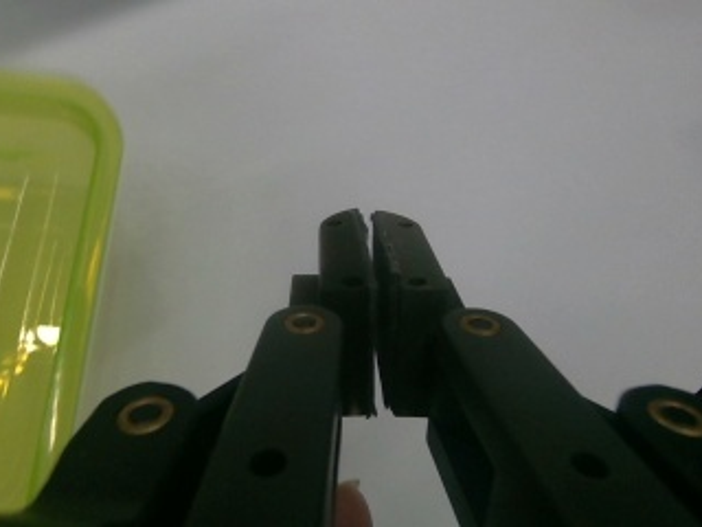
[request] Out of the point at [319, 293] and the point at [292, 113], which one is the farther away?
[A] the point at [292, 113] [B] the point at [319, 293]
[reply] A
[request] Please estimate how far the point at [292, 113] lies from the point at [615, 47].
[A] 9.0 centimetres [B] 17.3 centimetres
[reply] B
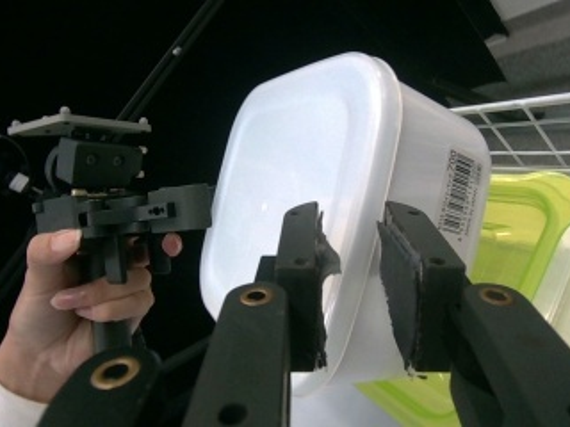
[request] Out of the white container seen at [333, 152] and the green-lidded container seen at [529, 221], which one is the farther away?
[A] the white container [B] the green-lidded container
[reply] B
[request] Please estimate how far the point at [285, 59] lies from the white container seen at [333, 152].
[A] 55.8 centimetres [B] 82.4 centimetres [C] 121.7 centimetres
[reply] C
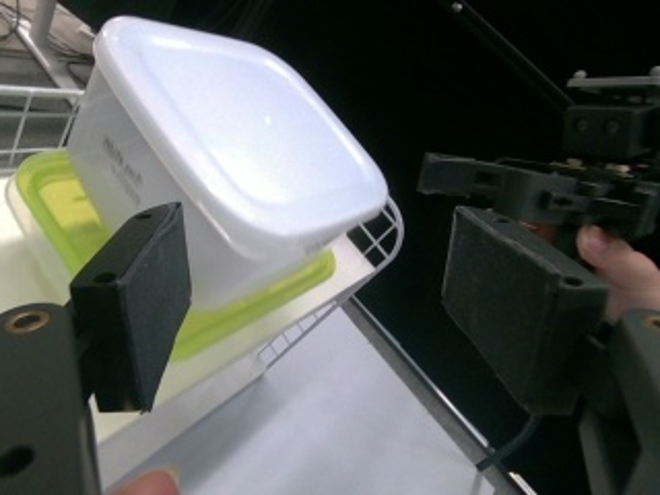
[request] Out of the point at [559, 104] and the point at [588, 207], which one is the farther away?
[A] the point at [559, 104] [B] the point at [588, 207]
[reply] A
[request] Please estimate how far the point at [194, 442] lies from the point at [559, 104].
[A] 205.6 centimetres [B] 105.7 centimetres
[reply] B
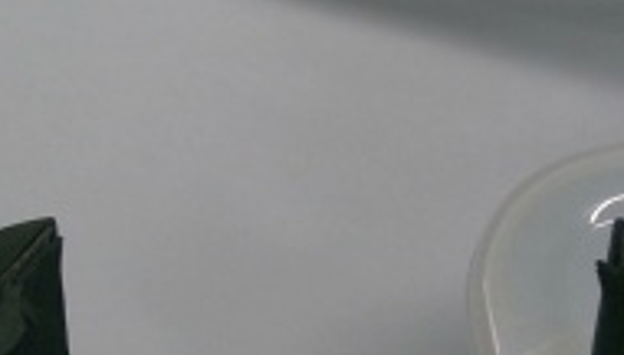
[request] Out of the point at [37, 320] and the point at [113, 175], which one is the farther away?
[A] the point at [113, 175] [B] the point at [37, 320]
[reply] A
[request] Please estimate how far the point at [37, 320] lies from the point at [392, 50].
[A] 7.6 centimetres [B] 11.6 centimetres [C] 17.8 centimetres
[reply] C
